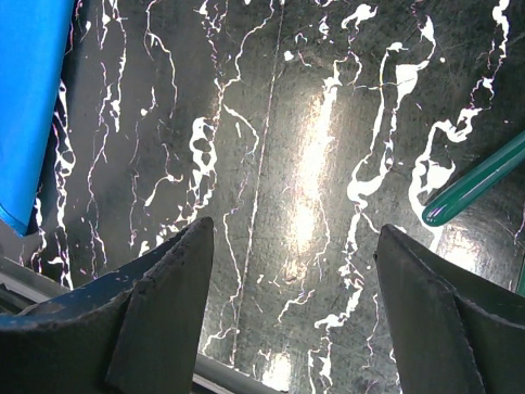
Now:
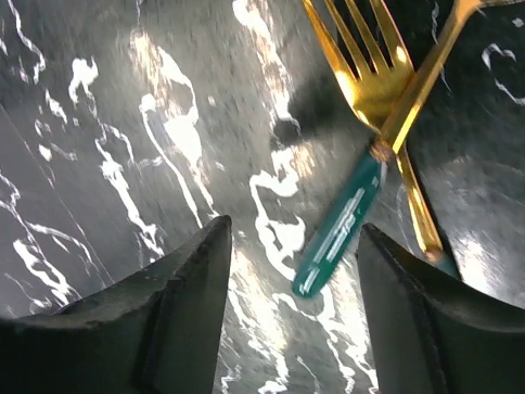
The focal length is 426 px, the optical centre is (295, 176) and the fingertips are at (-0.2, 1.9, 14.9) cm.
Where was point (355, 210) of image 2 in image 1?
[500, 168]
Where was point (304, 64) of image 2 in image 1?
[520, 58]
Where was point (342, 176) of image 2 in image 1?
[504, 140]
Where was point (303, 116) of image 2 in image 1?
[499, 90]
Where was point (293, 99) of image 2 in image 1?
[499, 76]
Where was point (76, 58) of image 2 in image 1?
[365, 3]
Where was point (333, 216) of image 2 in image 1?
[480, 169]
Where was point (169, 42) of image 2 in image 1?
[438, 15]
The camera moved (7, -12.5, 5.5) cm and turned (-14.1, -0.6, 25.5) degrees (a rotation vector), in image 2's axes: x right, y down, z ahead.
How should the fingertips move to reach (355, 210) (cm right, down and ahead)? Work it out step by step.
In image 1: (500, 168)
Lens distortion: small
With the camera's turn undone = (500, 168) rotated by (14.1, 0.6, -25.5) degrees = (469, -33)
Shift in y = -33 - 210 = -243 px
Pixels from centre = -33 - 176 = -209 px
Depth = (focal length × move down - pixels from centre × move ahead) / shift = (426 × (-12.5) - (-209) × 5.5) / (-243) = (-5325 - (-1149.5)) / (-243) = -4175.5 / (-243) = 17.2 cm
Right of the camera = (x - centre x) × depth / focal length = (355 - 295) × 17.2 / 426 = 2.4 cm
Down from the camera = (y - centre y) × depth / focal length = (210 - 176) × 17.2 / 426 = 1.4 cm
From the fingertips = (right, down, depth) - fingertips = (2.4, 1.4, 17.2) - (-0.2, 1.9, 14.9) = (2.6, -0.5, 2.3) cm
Would the fingertips close on that exact spot? no
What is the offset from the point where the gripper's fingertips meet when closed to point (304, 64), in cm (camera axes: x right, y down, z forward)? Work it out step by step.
In image 1: (520, 58)
Lens distortion: small
With the camera's turn undone = (520, 58) rotated by (14.1, 0.6, -25.5) degrees = (449, -168)
Shift in y = -168 - 64 = -232 px
Pixels from centre = -168 - 176 = -344 px
Depth = (focal length × move down - pixels from centre × move ahead) / shift = (426 × (-12.5) - (-344) × 5.5) / (-232) = (-5325 - (-1892)) / (-232) = -3433 / (-232) = 14.8 cm
Right of the camera = (x - centre x) × depth / focal length = (304 - 295) × 14.8 / 426 = 0.3 cm
Down from the camera = (y - centre y) × depth / focal length = (64 - 176) × 14.8 / 426 = -3.9 cm
From the fingertips = (right, down, depth) - fingertips = (0.3, -3.9, 14.8) - (-0.2, 1.9, 14.9) = (0.5, -5.8, -0.1) cm
Would the fingertips close on that exact spot? no
